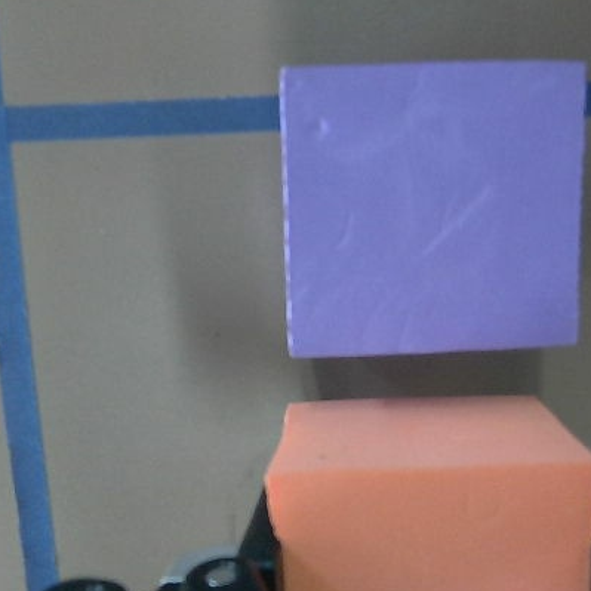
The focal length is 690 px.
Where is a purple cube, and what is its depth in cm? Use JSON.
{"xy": [433, 175], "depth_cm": 14.0}
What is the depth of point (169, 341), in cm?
20.4
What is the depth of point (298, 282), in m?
0.143
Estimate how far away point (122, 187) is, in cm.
19.6
